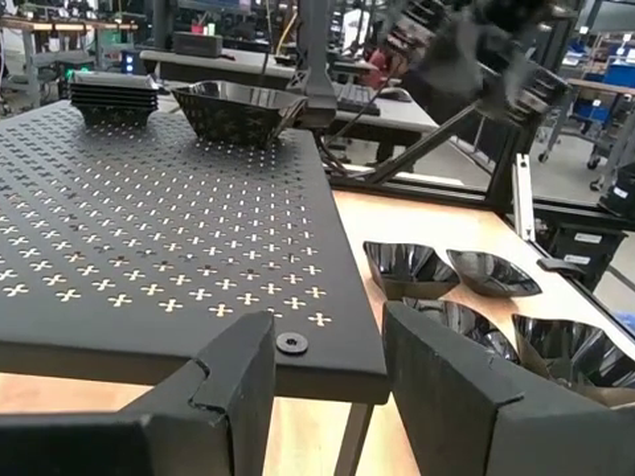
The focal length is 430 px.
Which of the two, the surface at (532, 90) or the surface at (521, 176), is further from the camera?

surface at (521, 176)

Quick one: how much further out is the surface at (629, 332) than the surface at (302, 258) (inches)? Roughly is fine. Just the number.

13

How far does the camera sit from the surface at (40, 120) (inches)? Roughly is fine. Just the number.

12

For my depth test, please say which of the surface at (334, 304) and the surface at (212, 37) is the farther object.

surface at (212, 37)

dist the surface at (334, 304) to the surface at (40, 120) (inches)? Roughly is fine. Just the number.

11

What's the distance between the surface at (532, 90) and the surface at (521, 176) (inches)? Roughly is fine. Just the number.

13

